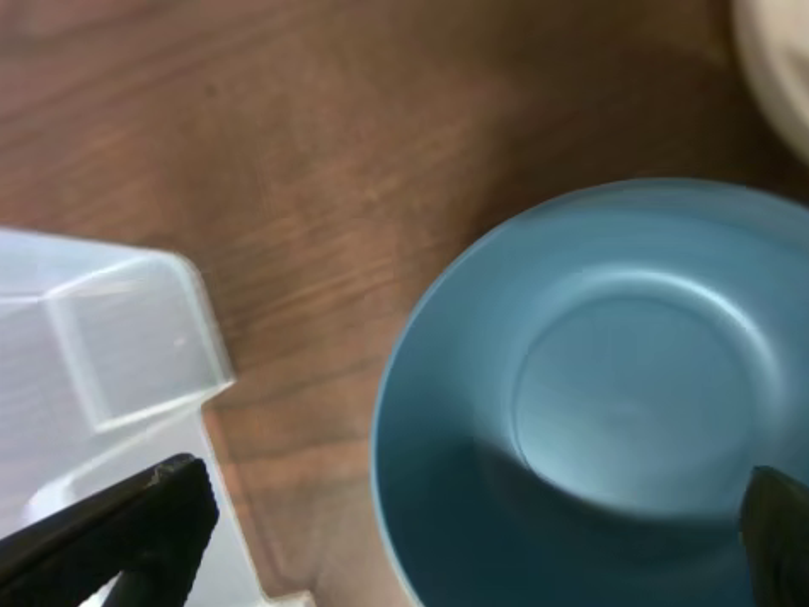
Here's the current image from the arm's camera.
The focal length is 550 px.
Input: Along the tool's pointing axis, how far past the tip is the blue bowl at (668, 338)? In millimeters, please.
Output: 116 millimeters
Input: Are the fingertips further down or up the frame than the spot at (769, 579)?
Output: up
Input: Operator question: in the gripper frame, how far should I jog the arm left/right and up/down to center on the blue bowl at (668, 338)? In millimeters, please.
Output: 76 millimeters right, then 28 millimeters down
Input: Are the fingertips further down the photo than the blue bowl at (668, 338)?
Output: yes
